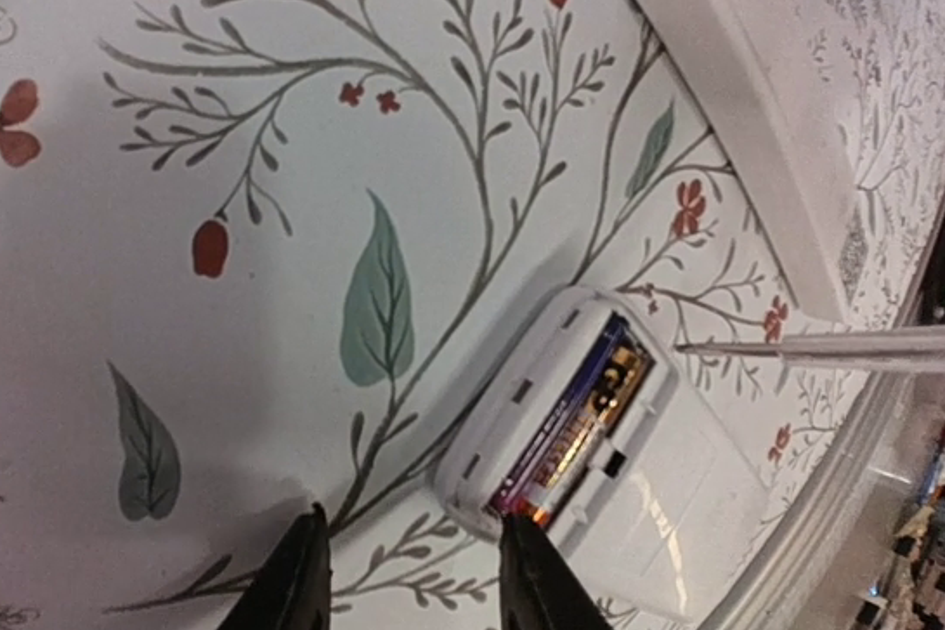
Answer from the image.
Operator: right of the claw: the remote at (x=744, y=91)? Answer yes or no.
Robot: yes
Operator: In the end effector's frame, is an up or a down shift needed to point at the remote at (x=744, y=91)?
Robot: up
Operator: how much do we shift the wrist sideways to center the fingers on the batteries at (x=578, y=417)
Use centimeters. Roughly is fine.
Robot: right by 3 cm
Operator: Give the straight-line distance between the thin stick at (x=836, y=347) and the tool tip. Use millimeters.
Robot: 84 mm
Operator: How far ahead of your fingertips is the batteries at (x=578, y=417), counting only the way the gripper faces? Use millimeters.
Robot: 19 mm
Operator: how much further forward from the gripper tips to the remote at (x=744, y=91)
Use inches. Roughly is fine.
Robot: 2 in
